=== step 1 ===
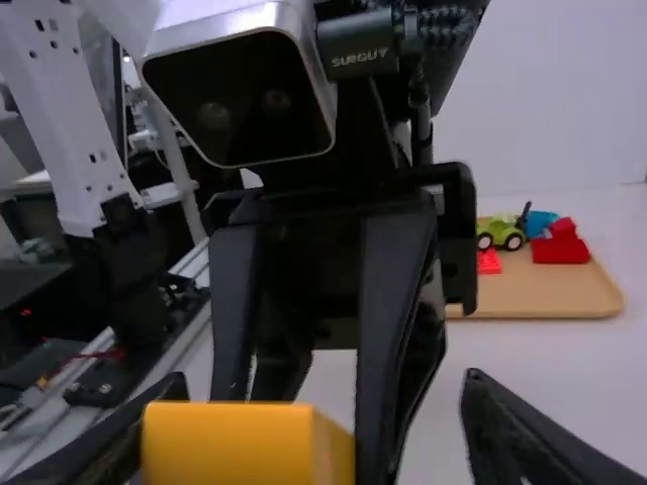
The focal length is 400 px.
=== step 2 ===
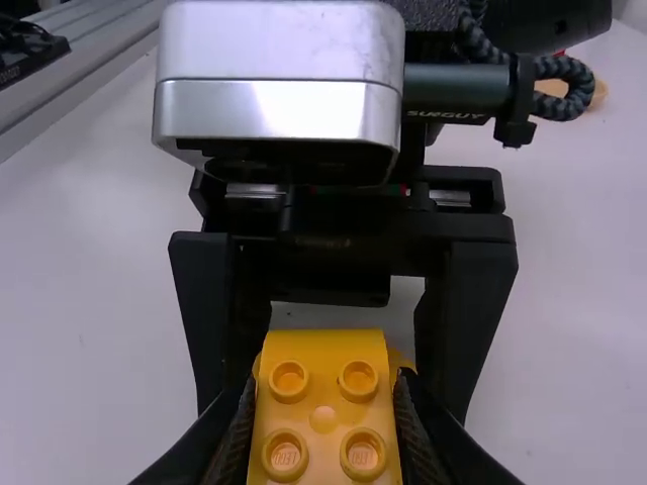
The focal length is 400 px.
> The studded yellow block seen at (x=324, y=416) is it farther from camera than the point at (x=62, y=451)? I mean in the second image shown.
no
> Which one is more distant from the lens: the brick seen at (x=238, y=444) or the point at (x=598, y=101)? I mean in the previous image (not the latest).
the point at (x=598, y=101)
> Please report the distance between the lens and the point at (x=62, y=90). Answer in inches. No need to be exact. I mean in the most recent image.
14 inches
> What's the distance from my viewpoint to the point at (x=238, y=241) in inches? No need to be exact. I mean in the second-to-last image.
5 inches
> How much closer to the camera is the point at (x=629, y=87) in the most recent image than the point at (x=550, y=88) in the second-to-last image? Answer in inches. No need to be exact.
11 inches
